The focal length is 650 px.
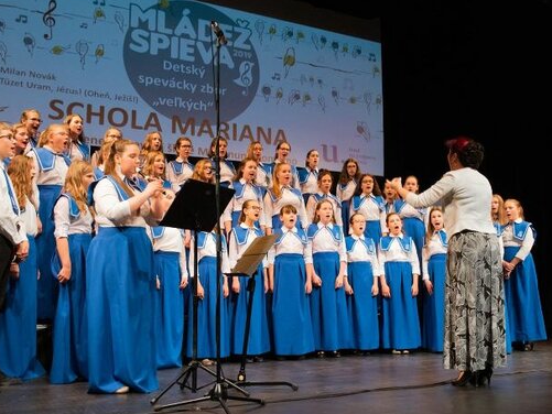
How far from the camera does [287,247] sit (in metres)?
6.52

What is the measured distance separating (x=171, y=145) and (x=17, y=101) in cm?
164

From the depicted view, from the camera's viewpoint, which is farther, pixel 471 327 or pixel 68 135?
pixel 68 135

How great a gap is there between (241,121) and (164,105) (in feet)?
3.19

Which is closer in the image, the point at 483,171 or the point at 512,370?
the point at 512,370

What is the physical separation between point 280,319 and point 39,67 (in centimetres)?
346

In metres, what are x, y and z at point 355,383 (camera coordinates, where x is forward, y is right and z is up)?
(4.50, 0.55, -1.22)

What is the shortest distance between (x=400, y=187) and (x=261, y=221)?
8.03 feet

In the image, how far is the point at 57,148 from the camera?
5434 mm

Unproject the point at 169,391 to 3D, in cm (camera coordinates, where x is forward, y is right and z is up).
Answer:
(412, -68, -117)

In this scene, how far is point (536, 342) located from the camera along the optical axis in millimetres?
7998

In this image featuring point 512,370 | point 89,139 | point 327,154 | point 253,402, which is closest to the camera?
point 253,402

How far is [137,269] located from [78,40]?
3.63 m

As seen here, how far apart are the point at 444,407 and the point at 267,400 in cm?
100

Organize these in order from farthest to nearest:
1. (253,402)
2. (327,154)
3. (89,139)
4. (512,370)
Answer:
(327,154), (89,139), (512,370), (253,402)

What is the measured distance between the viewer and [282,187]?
6920mm

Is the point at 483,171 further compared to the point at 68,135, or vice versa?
the point at 483,171

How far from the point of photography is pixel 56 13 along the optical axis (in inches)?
261

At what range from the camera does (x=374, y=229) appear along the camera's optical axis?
7.48 m

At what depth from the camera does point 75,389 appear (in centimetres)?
433

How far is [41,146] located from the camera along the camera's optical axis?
5.49 meters

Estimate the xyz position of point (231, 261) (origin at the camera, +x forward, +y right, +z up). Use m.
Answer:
(6.24, -0.42, -0.52)

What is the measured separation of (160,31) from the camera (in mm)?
7217
